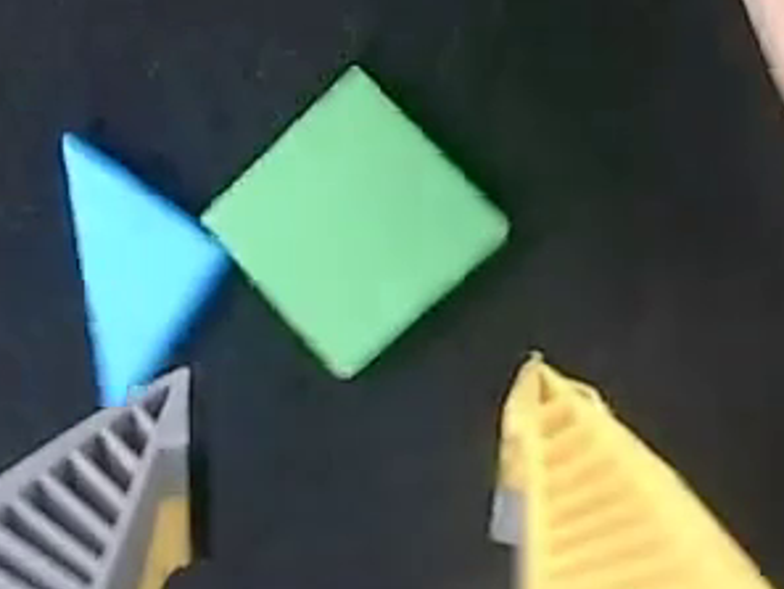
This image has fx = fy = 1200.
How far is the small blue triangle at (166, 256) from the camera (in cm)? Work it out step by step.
True size ≈ 2.4 cm
Endpoints: (81, 270), (221, 248)
Size in the image = √((221 − 81)² + (270 − 248)²) = 142 px
Distance from the camera = focal length × true size ÷ size in the image = 1200 × 2.4 ÷ 142 = 20.3 cm
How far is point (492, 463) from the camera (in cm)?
19.2
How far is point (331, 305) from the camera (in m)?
0.188
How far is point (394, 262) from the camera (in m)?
0.186
